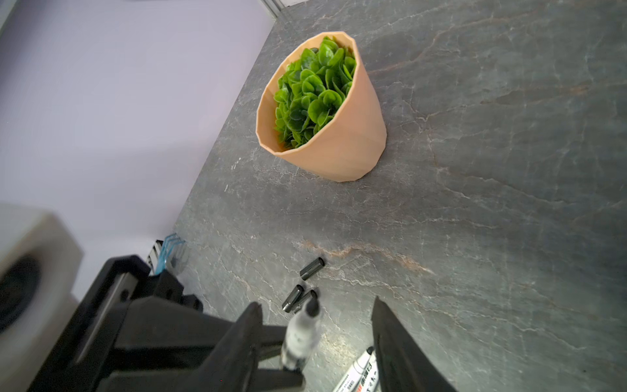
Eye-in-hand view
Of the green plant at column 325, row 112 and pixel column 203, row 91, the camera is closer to the green plant at column 325, row 112.
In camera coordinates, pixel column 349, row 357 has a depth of 23.8 centimeters.
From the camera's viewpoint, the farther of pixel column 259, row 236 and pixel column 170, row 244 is pixel column 170, row 244.
